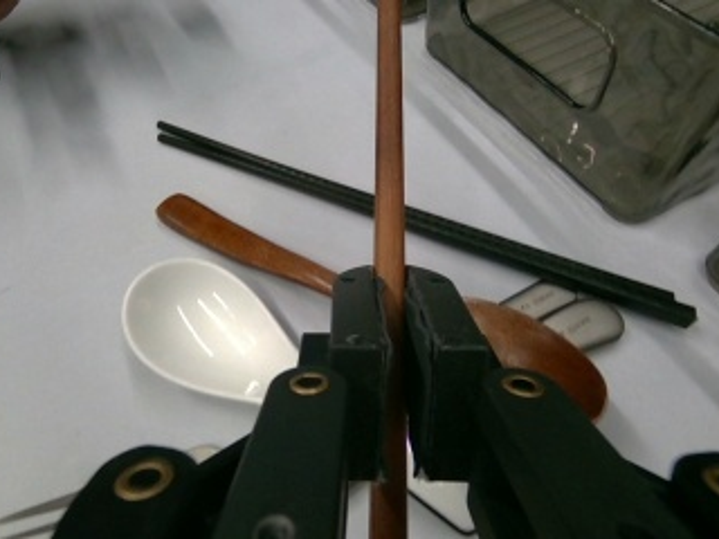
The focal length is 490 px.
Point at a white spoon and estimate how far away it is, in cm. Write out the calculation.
Position in the image: (205, 333)
Opposite edges: (164, 376), (247, 288)
Size in pixels = √((247 − 164)² + (376 − 288)²) = 121 px
Actual size ≈ 4.0 cm
Depth = focal length × actual size ÷ size in pixels = 490 × 4.0 ÷ 121 = 16.2 cm
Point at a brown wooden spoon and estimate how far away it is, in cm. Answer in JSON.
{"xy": [529, 346], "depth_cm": 14.3}
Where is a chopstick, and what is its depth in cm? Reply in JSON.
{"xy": [632, 295], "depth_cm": 16.4}
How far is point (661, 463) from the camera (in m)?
0.143
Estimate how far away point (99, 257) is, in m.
0.210
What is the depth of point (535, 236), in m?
0.191
